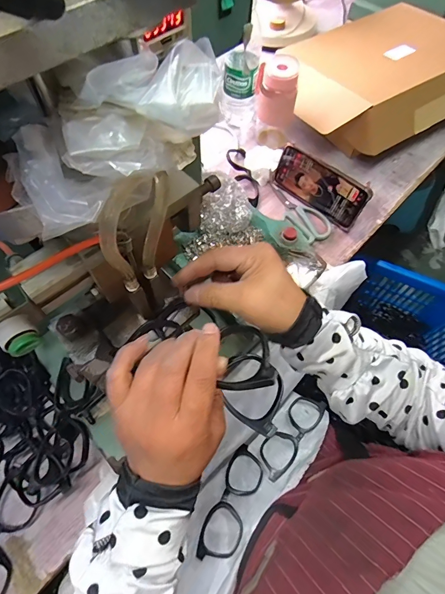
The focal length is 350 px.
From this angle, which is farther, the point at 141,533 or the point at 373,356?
the point at 373,356

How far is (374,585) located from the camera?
221 mm

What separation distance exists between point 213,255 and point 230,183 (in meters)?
0.278

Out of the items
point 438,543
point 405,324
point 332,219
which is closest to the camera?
point 438,543

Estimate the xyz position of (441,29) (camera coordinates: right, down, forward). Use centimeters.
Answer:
(46.5, -57.0, 71.7)

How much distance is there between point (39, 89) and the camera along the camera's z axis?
145 mm

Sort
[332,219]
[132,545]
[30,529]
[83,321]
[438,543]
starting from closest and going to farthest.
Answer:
[438,543], [132,545], [83,321], [30,529], [332,219]

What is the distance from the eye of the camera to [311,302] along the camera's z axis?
0.944 feet

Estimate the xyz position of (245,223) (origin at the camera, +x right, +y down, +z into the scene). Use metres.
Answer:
(0.033, -0.108, 0.506)

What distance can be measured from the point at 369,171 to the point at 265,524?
598 millimetres

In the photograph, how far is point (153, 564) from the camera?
0.254m

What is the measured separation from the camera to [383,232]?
147.7 cm

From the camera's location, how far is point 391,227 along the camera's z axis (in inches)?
58.46

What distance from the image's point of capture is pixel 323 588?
23.2cm

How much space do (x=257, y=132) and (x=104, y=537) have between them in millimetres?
678

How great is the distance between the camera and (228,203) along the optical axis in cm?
50.1

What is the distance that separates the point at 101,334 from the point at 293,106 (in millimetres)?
553

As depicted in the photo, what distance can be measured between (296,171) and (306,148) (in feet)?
0.486

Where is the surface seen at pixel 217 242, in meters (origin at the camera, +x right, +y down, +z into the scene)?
(-0.007, -0.079, 0.496)

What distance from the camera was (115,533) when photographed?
25.0 cm

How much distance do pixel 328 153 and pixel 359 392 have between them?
1.754 feet

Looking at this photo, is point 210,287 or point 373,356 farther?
point 373,356

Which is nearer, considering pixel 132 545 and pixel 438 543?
pixel 438 543
